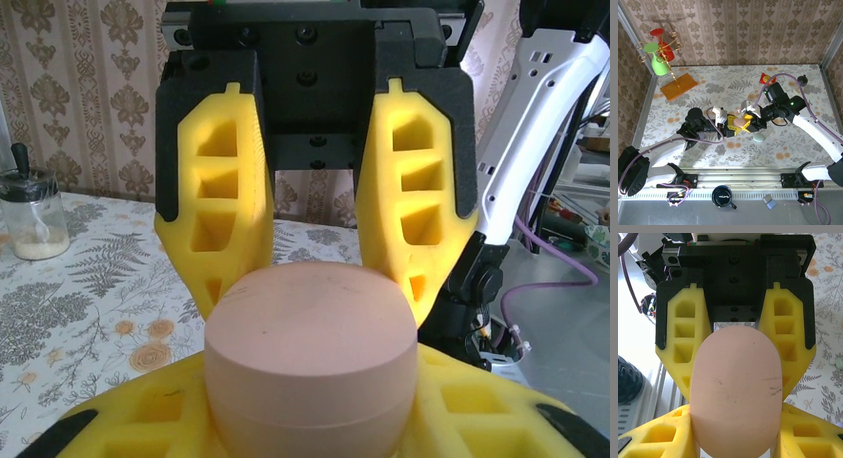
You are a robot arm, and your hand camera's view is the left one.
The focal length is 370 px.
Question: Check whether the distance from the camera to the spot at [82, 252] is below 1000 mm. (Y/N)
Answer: Y

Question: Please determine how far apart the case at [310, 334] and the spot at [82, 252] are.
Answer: 561 mm

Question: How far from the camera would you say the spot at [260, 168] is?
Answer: 96 mm

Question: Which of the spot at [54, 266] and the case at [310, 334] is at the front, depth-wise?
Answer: the case at [310, 334]

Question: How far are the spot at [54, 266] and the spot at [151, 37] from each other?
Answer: 389 mm

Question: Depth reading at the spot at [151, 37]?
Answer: 603 mm

